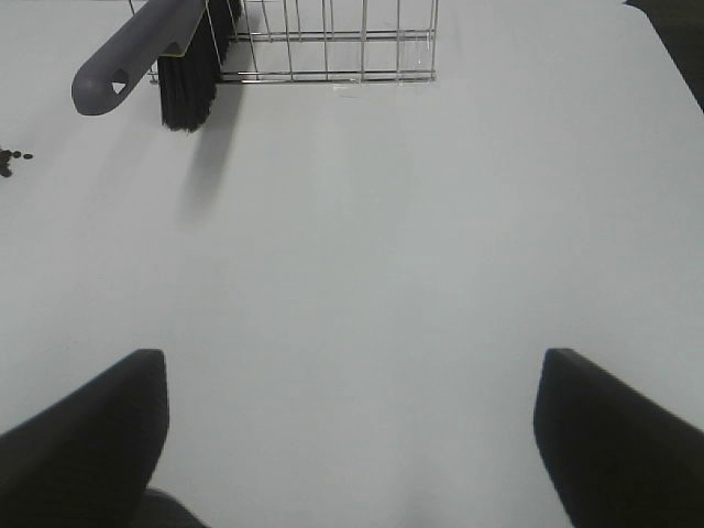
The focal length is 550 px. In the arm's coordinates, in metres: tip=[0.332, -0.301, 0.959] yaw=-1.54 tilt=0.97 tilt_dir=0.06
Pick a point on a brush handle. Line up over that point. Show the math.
Brush handle: at (160, 30)
Where the gripper would land: below the image
Gap right in the image ≈ -0.150 m
Gap up in the image ≈ 0.344 m
Image right, in the arm's axes = (cos(yaw), sin(yaw)) = (cos(-1.54), sin(-1.54)) = (0.031, -1.000)
Image up, in the arm's axes = (-sin(yaw), cos(yaw)) = (1.000, 0.031)
Move = gap right × image right + gap up × image up = -0.150 × (0.031, -1.000) + 0.344 × (1.000, 0.031) = (0.339, 0.161) m
New position = tip + move = (0.332, -0.301) + (0.339, 0.161) = (0.671, -0.140) m
Length of the move = √(0.339² + 0.161²) = 0.375 m
Lined up before moving (within 0.02 m)? 0.375 ≥ 0.02, so no
